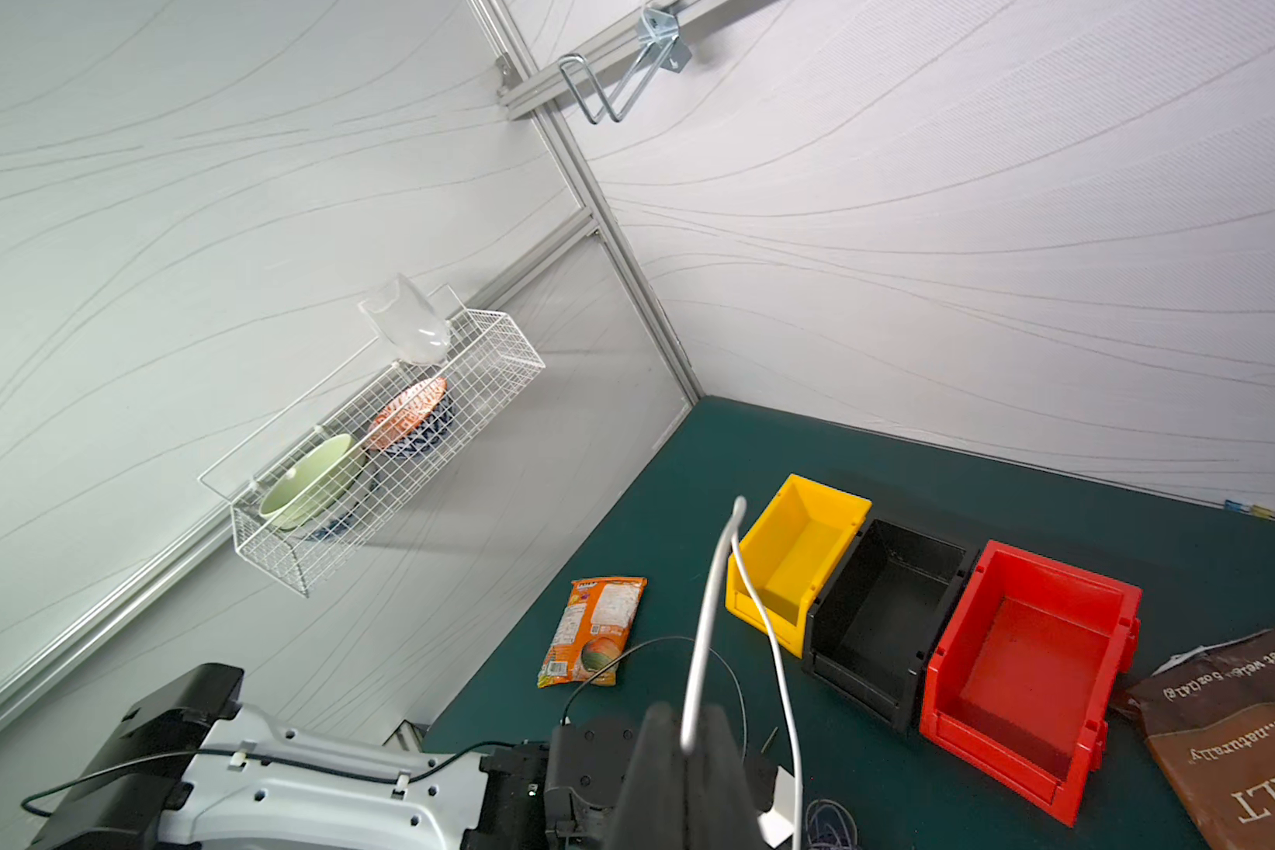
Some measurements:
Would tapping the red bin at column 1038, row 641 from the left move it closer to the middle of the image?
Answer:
no
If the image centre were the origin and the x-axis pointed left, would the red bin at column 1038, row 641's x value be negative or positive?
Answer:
negative
